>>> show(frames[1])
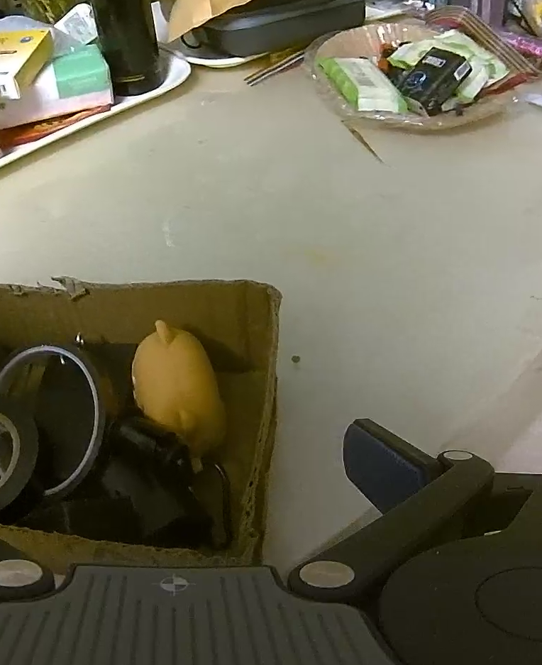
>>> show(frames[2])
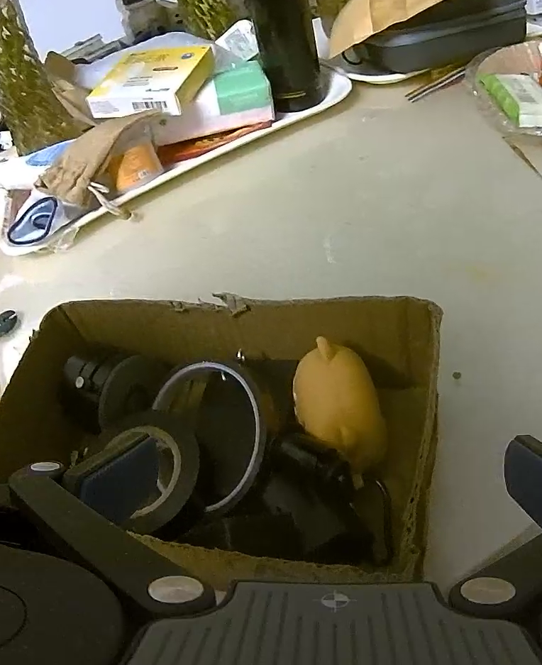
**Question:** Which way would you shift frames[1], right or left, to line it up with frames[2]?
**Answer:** right

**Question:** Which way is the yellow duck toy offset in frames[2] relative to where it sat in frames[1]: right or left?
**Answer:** right

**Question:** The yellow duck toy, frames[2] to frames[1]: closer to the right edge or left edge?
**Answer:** left edge

